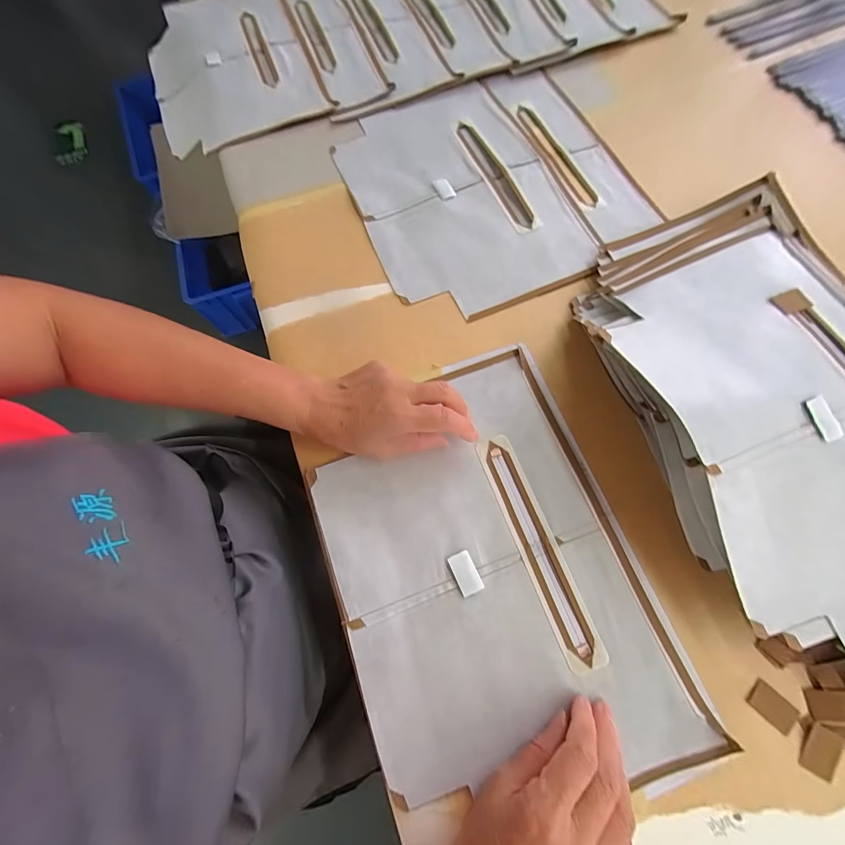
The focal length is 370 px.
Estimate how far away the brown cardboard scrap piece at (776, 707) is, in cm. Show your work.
Endpoints: (750, 688), (795, 727)
Real size ≈ 4.5 cm
Apparent size = √((795 - 750)² + (727 - 688)²) = 60 px
Distance from the camera = focal length × real size / apparent size = 370 × 4.5 / 60 = 27.8 cm
